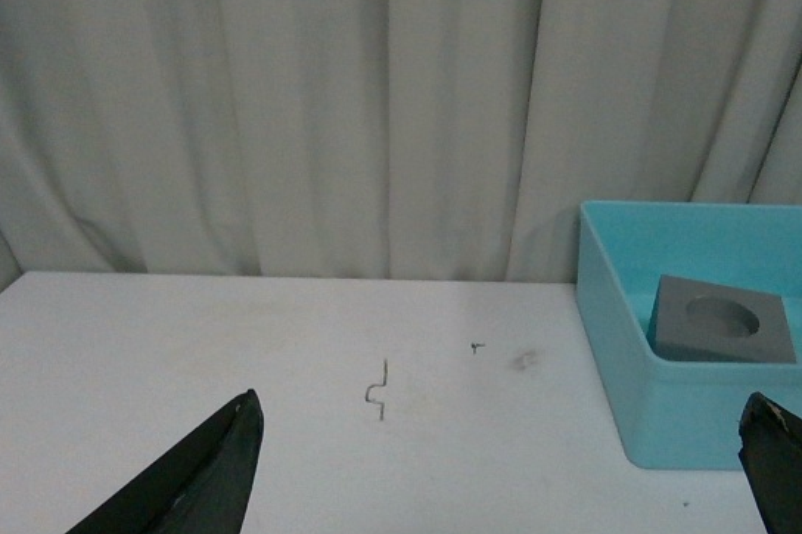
### my fingertips and the gray cube seen at column 703, row 319: how far apart?
38.4 cm

